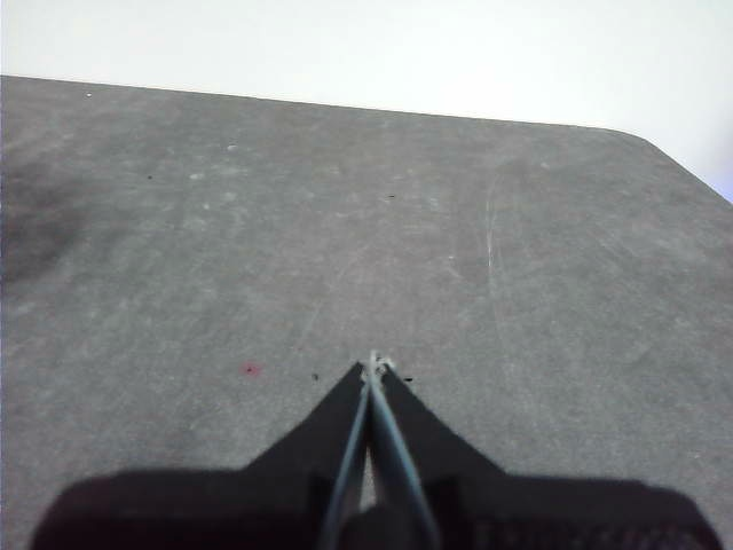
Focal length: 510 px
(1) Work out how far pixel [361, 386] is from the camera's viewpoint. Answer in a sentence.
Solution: It's 11.1 cm away.
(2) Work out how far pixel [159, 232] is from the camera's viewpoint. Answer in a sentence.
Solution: It's 40.0 cm away.
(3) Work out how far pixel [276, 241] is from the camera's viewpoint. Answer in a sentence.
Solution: It's 40.8 cm away.
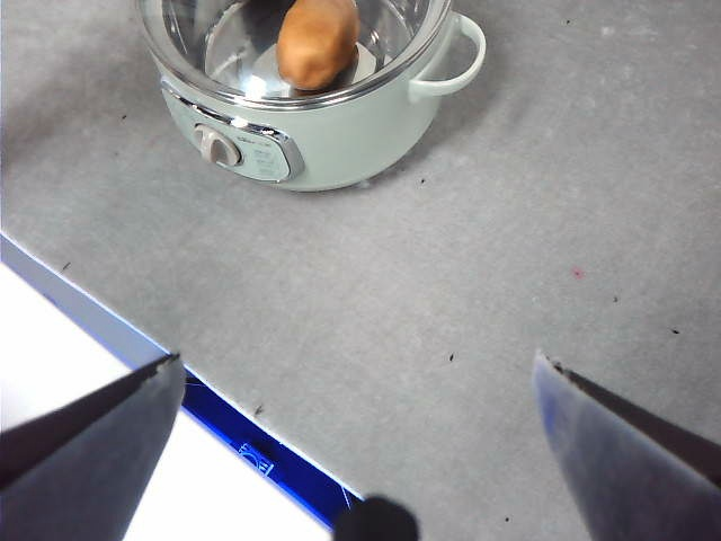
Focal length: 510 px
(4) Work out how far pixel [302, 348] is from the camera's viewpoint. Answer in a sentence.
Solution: It's 42.7 cm away.
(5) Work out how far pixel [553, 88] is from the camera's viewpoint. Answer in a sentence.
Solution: It's 50.1 cm away.
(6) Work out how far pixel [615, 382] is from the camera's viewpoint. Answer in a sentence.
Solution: It's 41.2 cm away.
